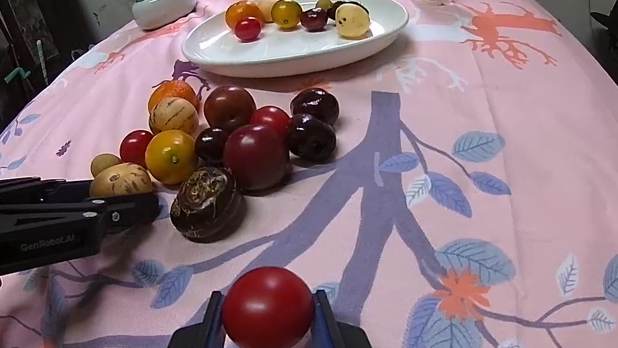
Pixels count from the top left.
1. Compared with the spot now at the image centre, does the pale yellow fruit near (120, 180) slip out of the picture later or earlier when the camera turns right?
Earlier
2. A scanner reads this picture one horizontal line at a time, beginning with the bottom line. Which of the pale yellow fruit near (120, 180) or the red tomato near (267, 310) does it reach first?
The red tomato
3. Pushing the pale yellow fruit near (120, 180) in a straight line until it touches the red tomato near (267, 310): which way does the pale yellow fruit near (120, 180) travel in the camera's view, left or right?
Right
